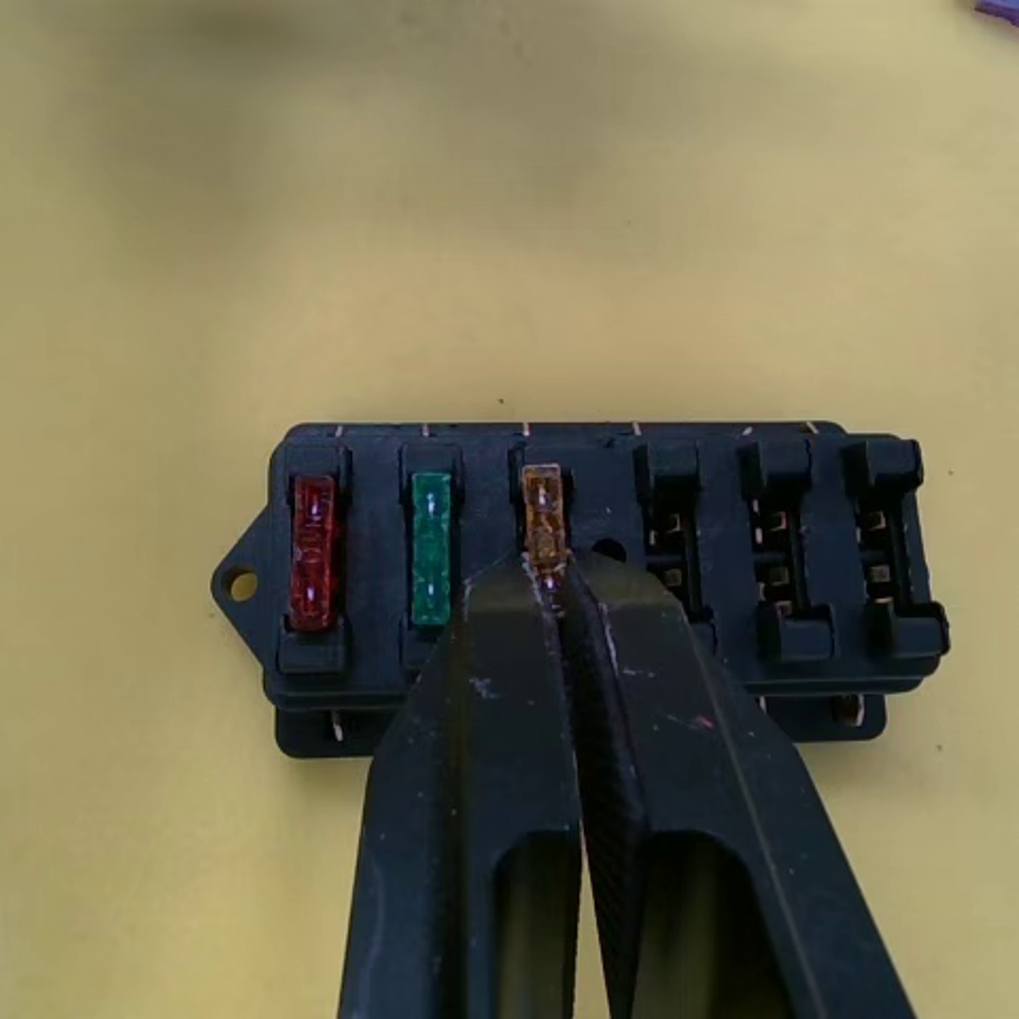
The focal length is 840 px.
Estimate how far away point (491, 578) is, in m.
0.092
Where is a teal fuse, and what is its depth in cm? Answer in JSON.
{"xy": [429, 489], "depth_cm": 11.4}
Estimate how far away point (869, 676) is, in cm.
11.5
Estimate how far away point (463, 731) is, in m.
0.065
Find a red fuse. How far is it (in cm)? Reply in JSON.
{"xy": [313, 493], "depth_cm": 11.2}
